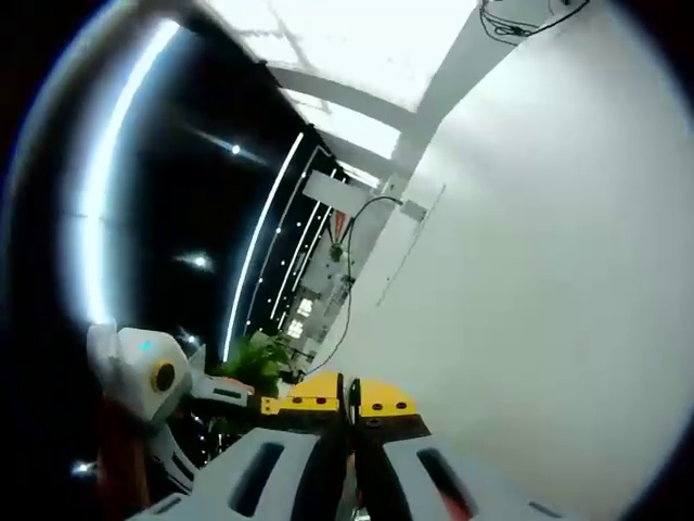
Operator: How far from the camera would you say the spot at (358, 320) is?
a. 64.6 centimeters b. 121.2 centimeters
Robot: a
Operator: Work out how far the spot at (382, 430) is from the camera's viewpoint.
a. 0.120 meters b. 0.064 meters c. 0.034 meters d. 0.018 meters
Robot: b
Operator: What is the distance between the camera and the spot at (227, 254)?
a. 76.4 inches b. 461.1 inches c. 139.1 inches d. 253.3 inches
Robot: c
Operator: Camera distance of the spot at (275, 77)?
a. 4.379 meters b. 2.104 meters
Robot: b
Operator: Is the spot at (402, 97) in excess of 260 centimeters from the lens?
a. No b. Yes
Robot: a
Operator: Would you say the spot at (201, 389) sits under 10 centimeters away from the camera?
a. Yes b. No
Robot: b
